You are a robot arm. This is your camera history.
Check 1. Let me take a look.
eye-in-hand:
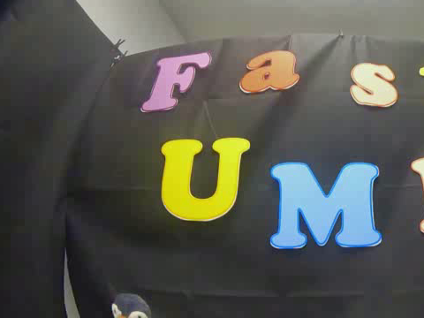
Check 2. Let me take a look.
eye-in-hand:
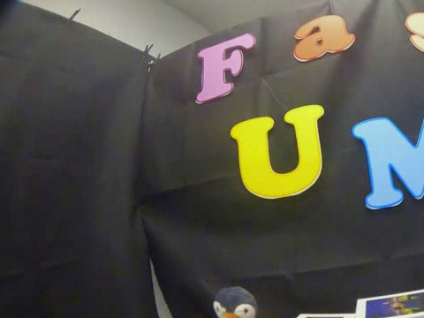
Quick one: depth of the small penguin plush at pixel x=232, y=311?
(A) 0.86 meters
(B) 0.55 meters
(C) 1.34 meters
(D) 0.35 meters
(B)
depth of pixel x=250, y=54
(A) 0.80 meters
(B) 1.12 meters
(B)
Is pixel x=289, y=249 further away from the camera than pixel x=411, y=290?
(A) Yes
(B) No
(A)
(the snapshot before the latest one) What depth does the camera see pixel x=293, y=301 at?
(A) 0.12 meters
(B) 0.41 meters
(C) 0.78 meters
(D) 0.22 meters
(C)
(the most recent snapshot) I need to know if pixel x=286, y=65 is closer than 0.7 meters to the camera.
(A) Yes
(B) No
(B)
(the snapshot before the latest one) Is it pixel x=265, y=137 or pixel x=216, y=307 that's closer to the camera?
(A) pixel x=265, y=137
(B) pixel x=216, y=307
(B)
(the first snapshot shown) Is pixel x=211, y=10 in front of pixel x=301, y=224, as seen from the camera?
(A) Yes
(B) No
(B)
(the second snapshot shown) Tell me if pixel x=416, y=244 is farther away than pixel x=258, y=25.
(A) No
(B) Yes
(A)
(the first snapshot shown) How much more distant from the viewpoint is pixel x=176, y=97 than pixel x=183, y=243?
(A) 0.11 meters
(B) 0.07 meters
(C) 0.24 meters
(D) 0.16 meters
(C)
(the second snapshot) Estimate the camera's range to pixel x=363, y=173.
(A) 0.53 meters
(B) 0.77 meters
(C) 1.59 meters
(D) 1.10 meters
(B)
